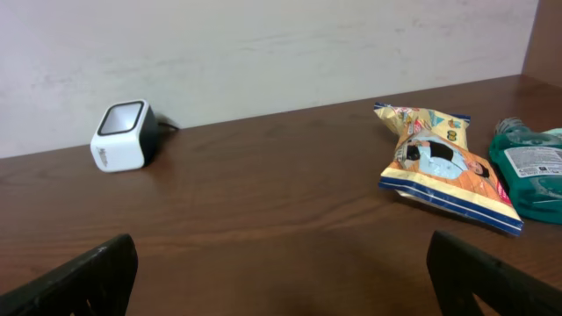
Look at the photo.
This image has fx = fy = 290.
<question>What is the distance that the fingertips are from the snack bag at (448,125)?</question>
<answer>Roughly 0.378 meters.</answer>
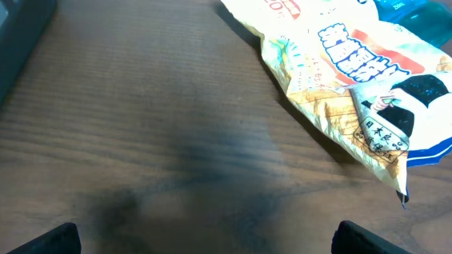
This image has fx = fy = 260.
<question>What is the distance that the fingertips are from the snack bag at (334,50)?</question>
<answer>Roughly 0.178 meters.</answer>
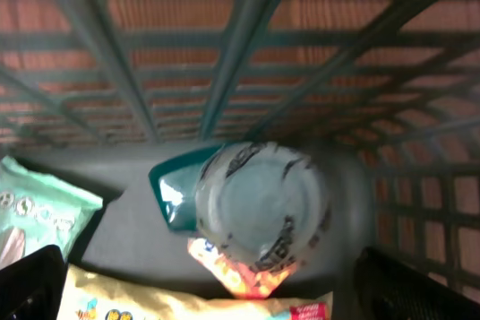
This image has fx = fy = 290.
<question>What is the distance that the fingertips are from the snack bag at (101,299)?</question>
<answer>Roughly 0.147 meters.</answer>
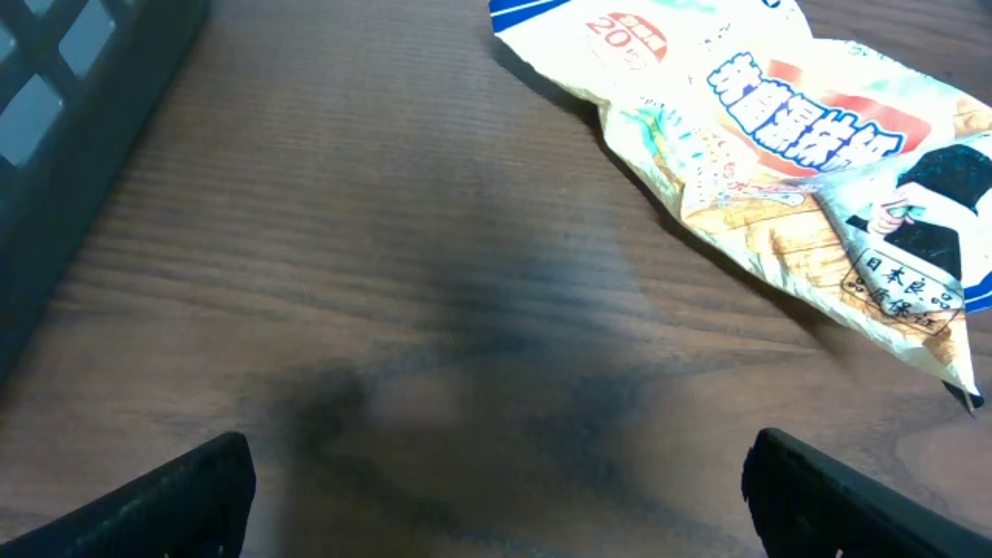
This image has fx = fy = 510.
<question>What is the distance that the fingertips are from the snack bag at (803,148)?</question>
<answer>Roughly 0.168 meters.</answer>
